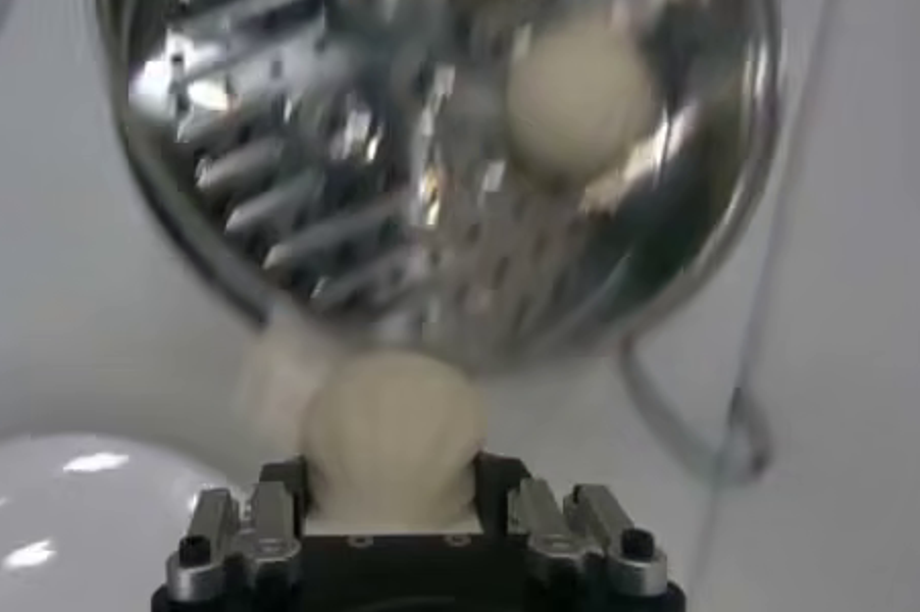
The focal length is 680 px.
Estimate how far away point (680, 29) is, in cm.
33.0
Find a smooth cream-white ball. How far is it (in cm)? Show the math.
Pixel: (582, 82)
Edges: (535, 42), (620, 158)
Span in pixels = sqrt((620 - 535)^2 + (158 - 42)^2) = 144 px
Real span: about 6.9 cm
Depth = focal length * real span / span in pixels = 680 * 6.9 / 144 = 32.6 cm
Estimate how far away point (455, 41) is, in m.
0.338
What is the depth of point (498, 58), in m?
0.342
